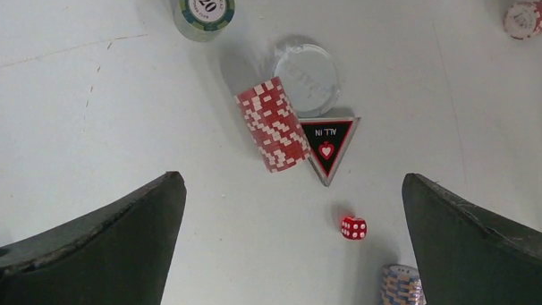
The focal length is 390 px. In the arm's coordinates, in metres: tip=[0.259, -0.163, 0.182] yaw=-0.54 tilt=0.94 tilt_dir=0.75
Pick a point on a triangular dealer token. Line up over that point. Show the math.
Triangular dealer token: at (328, 144)
Where the gripper would land: (215, 158)
Offset right in the picture ≈ 0.099 m
Offset up in the picture ≈ 0.010 m
Picture right, in the arm's axes = (cos(yaw), sin(yaw)) = (cos(-0.54), sin(-0.54)) = (0.858, -0.514)
Picture up, in the arm's axes = (-sin(yaw), cos(yaw)) = (0.514, 0.858)
Move = offset right * picture right + offset up * picture up = 0.099 * (0.858, -0.514) + 0.010 * (0.514, 0.858) = (0.090, -0.042) m
Target = tip + move = (0.259, -0.163) + (0.090, -0.042) = (0.349, -0.205) m
Length of the move = sqrt(0.090^2 + (-0.042)^2) = 0.099 m
Lined up already (within 0.02 m)? 0.099 >= 0.02, so no
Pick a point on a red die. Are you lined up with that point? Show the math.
Red die: at (352, 228)
Where the gripper would land: (215, 158)
Offset right in the picture ≈ 0.120 m
Offset up in the picture ≈ -0.066 m
Picture right, in the arm's axes = (cos(yaw), sin(yaw)) = (cos(-0.54), sin(-0.54)) = (0.858, -0.514)
Picture up, in the arm's axes = (-sin(yaw), cos(yaw)) = (0.514, 0.858)
Move = offset right * picture right + offset up * picture up = 0.120 * (0.858, -0.514) + (-0.066) * (0.514, 0.858) = (0.069, -0.118) m
Target = tip + move = (0.259, -0.163) + (0.069, -0.118) = (0.328, -0.281) m
Length of the move = sqrt(0.069^2 + (-0.118)^2) = 0.137 m
Lined up (within 0.02 m)? 0.137 >= 0.02, so no
